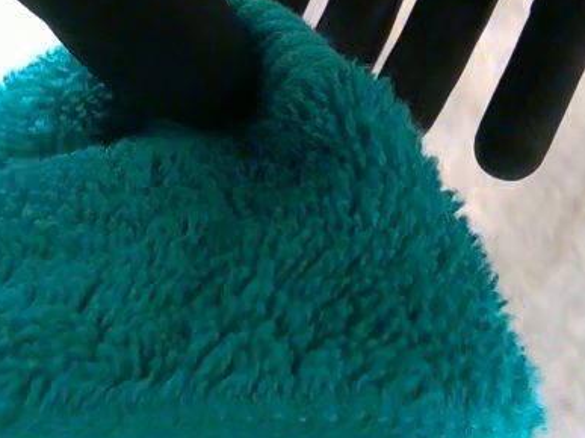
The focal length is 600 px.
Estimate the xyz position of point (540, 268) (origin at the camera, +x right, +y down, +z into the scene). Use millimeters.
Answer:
(292, 58, 696)

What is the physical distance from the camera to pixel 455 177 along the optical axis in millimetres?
757

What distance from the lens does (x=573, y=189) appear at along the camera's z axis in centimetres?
67.7

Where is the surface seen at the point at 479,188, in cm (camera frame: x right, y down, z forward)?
(23.6, -3.9, 73.8)

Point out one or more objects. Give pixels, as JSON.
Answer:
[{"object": "fluffy towel", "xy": [180, 330]}]

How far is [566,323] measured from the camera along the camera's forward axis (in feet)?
2.233

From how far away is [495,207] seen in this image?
2.385ft

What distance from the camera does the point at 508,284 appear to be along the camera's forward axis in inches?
28.22

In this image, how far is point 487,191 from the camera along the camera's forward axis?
0.732 metres

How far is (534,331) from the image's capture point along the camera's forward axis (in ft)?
2.293

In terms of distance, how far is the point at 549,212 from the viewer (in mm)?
690
